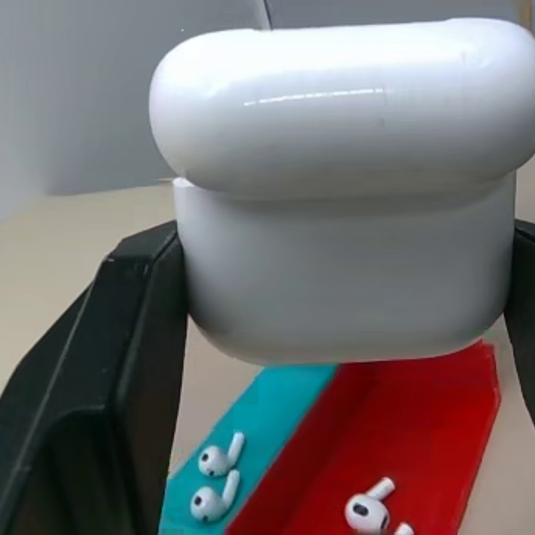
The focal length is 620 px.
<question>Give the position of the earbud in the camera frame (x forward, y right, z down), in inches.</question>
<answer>(11.8, -1.3, 4.9)</answer>
